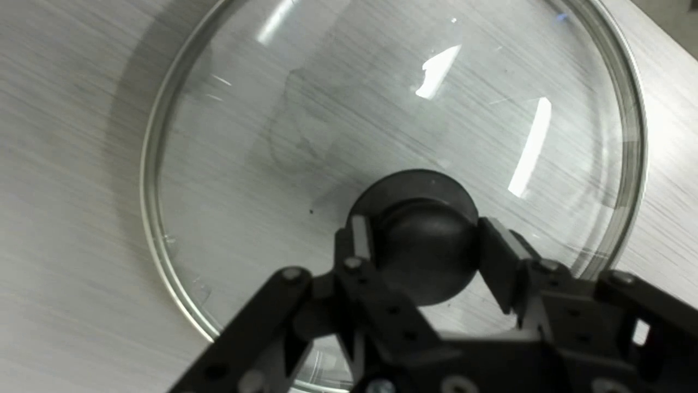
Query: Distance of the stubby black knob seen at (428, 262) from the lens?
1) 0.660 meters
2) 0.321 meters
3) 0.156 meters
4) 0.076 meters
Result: 3) 0.156 meters
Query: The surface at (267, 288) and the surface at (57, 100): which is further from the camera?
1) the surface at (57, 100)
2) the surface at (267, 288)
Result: 1) the surface at (57, 100)
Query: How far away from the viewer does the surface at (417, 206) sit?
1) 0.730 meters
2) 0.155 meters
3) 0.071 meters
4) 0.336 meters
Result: 2) 0.155 meters
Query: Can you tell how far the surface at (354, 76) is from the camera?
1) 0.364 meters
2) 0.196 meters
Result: 2) 0.196 meters
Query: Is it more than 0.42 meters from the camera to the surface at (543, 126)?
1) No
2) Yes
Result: 1) No
